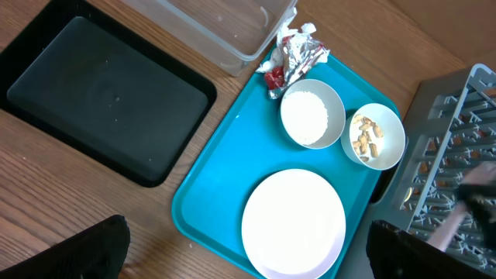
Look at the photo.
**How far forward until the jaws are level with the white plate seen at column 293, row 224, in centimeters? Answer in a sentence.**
The approach-axis offset between the TCP and the white plate seen at column 293, row 224 is 25.1 centimeters.

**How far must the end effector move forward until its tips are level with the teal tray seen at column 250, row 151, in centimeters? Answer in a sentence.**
The gripper's remaining advance to be level with the teal tray seen at column 250, row 151 is 31.1 centimeters.

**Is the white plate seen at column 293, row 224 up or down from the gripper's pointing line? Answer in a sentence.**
To aim directly at the white plate seen at column 293, row 224, the end effector must shift, in its own frame, down.

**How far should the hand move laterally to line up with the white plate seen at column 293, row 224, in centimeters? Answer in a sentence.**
Laterally, the white plate seen at column 293, row 224 lies away from the gripper tips by 7.6 centimeters right.

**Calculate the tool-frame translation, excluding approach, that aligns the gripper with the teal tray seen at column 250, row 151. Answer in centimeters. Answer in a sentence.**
Aligning the claw with the teal tray seen at column 250, row 151 in the gripper's frame takes 0.3 centimeters right and 13.6 centimeters down.

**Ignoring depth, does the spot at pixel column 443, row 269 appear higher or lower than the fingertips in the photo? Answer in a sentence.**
In the photo, the spot at pixel column 443, row 269 appears lower than the fingertips.

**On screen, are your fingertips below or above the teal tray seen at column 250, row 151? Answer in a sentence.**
The fingertips appear below the teal tray seen at column 250, row 151 in the frame.

